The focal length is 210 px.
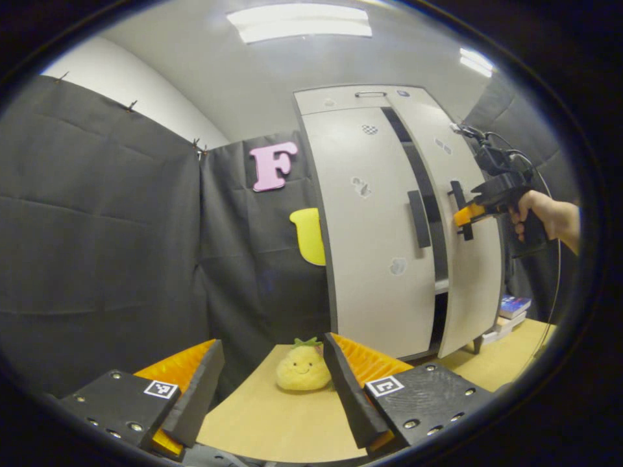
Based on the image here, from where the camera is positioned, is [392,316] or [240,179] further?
[240,179]

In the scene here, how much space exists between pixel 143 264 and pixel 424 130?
130.6cm

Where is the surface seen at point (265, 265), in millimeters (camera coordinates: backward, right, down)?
(-1116, -250, 203)

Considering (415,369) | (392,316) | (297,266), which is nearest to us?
(415,369)

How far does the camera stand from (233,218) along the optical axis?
1.159m

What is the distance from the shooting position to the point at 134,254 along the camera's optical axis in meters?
0.650

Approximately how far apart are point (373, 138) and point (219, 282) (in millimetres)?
1128

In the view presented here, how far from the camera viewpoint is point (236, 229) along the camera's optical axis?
114.8 centimetres

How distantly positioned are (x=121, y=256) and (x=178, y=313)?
18.00 inches

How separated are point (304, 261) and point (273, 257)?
17.4 centimetres

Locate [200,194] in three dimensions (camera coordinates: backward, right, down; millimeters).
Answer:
(-1192, -710, -294)

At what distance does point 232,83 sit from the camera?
1.375m

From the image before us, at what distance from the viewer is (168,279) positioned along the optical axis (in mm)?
826

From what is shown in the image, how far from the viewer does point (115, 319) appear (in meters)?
0.463

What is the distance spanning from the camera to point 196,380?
0.075 meters

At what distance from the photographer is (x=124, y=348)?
1.467 feet

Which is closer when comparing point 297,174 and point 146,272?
point 146,272

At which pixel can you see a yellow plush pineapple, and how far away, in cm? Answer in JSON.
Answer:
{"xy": [302, 368], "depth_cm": 63.8}
